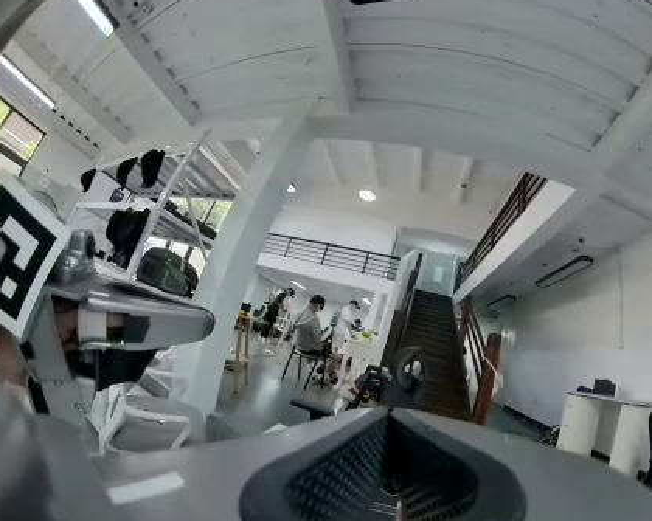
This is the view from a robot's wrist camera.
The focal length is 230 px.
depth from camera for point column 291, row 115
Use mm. 1894 mm.
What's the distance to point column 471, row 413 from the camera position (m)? 2.182 m.
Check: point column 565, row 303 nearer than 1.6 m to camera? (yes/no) No.
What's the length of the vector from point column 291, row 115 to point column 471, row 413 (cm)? 381.3 cm.
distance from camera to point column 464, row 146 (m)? 1.452 m.
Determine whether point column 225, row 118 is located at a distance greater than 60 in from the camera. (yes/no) Yes.
